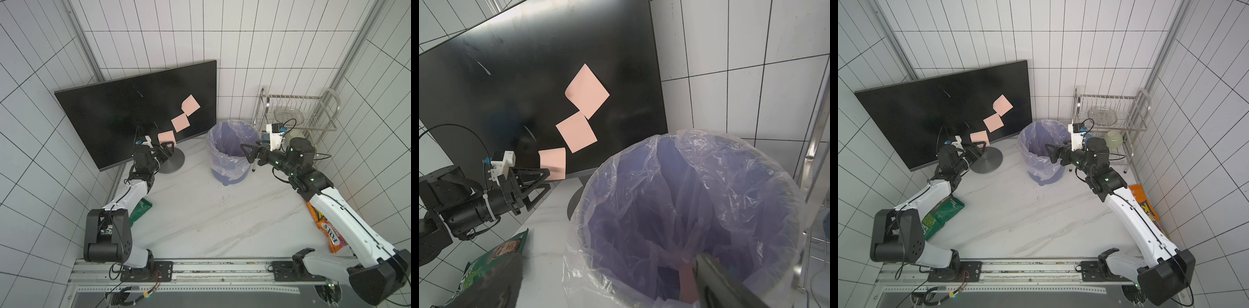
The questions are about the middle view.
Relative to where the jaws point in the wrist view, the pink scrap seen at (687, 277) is 9.2 inches down.
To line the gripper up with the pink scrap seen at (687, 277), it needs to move 5.5 inches to the right.
